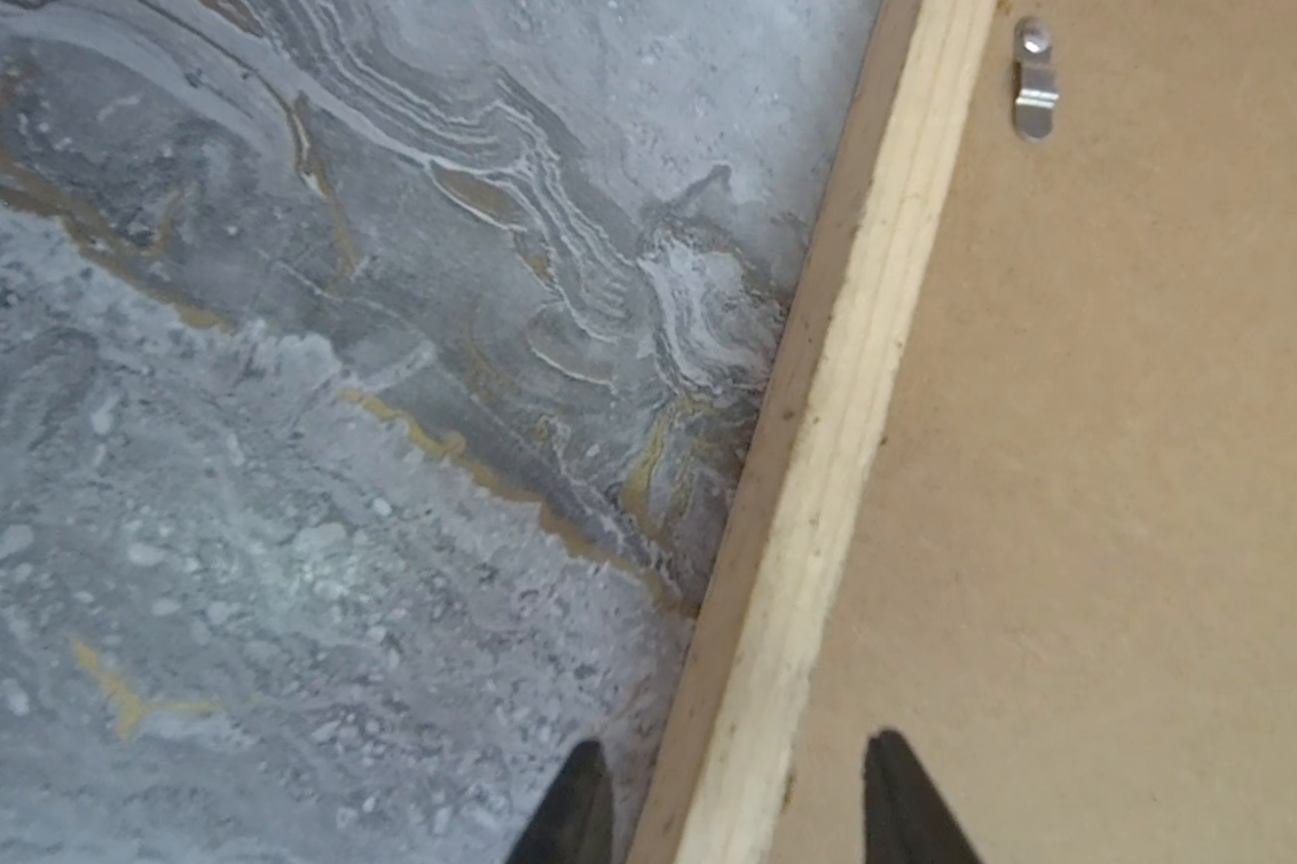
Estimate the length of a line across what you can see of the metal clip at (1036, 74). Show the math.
Real size: about 2.3 cm
Edge pixels: (1036, 17), (1036, 140)
Size in the image = 140 - 17 = 123 px
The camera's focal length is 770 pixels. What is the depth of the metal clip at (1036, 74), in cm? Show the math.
Depth = focal length * real size / size in the image = 770 * 2.3 / 123 = 14.4 cm
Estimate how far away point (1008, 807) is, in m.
0.14
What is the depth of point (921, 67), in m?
0.14
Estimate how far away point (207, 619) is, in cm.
11.3
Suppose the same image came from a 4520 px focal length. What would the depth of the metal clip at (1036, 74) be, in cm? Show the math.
Depth = focal length * real size / size in the image = 4520 * 2.3 / 123 = 84.5 cm
